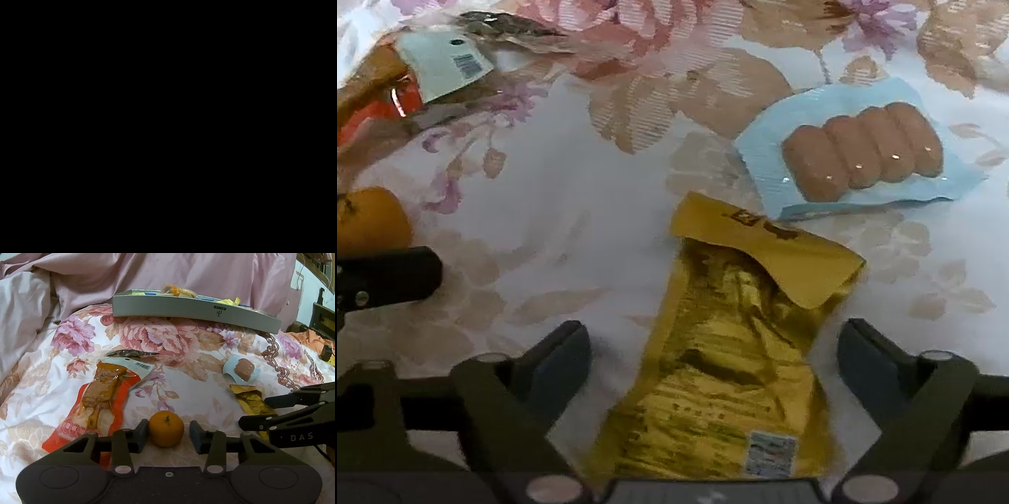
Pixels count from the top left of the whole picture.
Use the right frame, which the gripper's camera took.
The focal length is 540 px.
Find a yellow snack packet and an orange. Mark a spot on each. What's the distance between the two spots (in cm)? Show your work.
Yellow snack packet: at (736, 354), depth ~ 14.6 cm
Orange: at (368, 218), depth ~ 17.2 cm
Difference in the image plane ~ 14.0 cm
Depth difference = 17.2 - 14.6 = 2.6 cm
Total distance = sqrt(difference in the image plane**2 + depth difference**2) = sqrt(14.0**2 + 2.6**2) = 14.2 cm
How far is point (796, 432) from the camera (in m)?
0.13
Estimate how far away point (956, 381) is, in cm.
8.3
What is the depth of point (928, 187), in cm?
19.4
